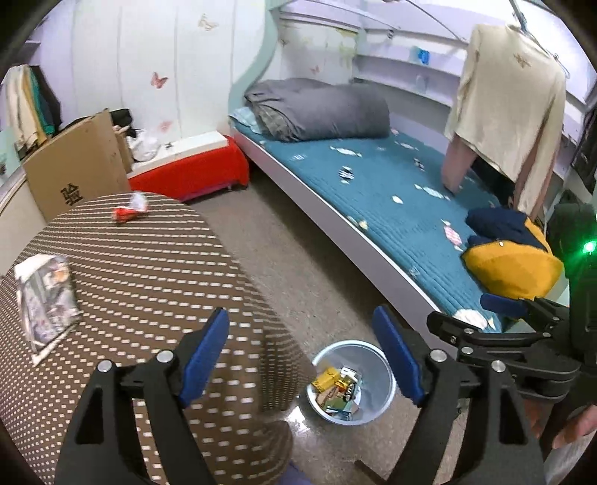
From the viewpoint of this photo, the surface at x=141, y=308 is 168 millimetres away.
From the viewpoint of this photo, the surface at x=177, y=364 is 66 millimetres away.
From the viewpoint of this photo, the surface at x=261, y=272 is 1081 millimetres away.
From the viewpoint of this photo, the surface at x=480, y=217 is 682 millimetres away.
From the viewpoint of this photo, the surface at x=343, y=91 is 1185 millimetres away.
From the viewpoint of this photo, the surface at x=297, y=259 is 1153 millimetres away.
